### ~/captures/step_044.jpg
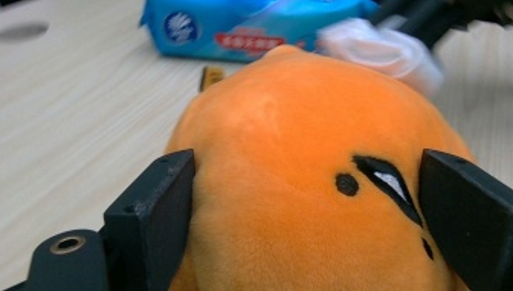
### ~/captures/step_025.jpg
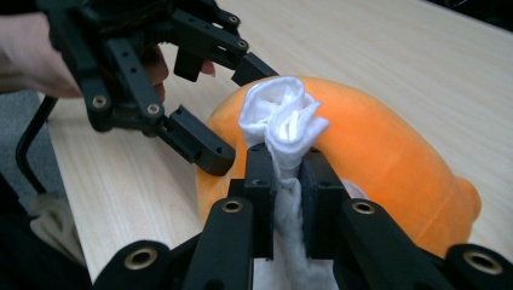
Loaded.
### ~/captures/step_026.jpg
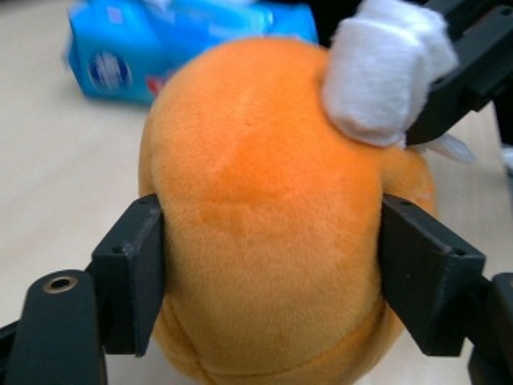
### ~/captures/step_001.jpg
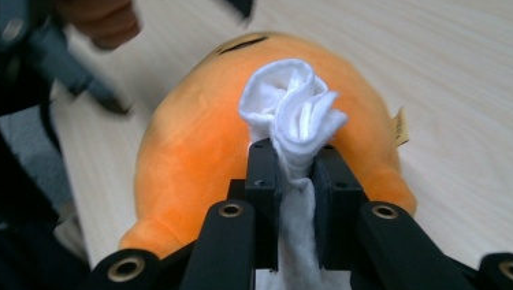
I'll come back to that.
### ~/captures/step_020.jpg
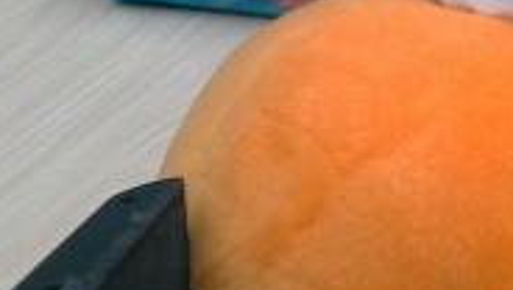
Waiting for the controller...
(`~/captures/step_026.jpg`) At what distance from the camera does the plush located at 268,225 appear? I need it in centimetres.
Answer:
about 7.6 cm
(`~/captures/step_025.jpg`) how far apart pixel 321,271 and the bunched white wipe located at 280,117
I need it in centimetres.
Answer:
about 5.2 cm
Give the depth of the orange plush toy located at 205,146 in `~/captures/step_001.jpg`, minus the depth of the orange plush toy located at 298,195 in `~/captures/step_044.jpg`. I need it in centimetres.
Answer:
3.2 cm
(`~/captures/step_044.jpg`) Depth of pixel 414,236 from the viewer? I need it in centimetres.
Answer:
about 7.9 cm
